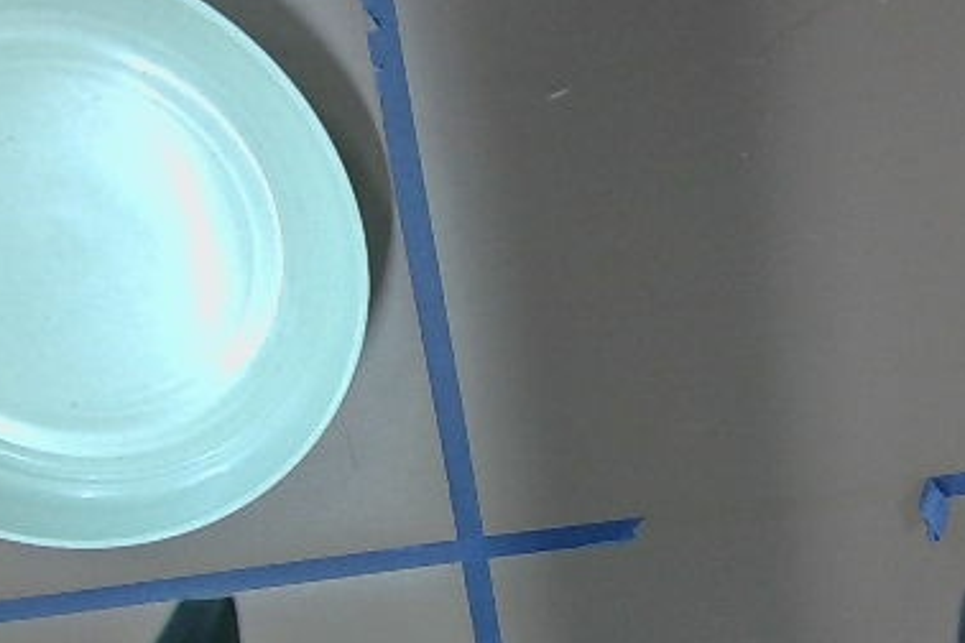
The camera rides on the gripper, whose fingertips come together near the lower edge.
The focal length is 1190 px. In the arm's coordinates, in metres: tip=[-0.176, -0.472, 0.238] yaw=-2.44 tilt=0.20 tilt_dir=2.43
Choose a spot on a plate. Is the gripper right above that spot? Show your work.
Plate: at (39, 233)
Spot straight below the gripper: (536, 165)
Error right in the picture ≈ -0.159 m
Error up in the picture ≈ -0.016 m
Picture right, in the arm's axes = (cos(yaw), sin(yaw)) = (cos(-2.44), sin(-2.44)) = (-0.764, -0.645)
Picture up, in the arm's axes = (-sin(yaw), cos(yaw)) = (0.645, -0.764)
Move = error right × picture right + error up × picture up = -0.159 × (-0.764, -0.645) + (-0.016) × (0.645, -0.764) = (0.111, 0.115) m
New position = tip + move = (-0.176, -0.472) + (0.111, 0.115) = (-0.065, -0.357) m
Distance to move = √(0.111² + 0.115²) = 0.160 m
Lined up (within 0.02 m)? 0.160 ≥ 0.02, so no
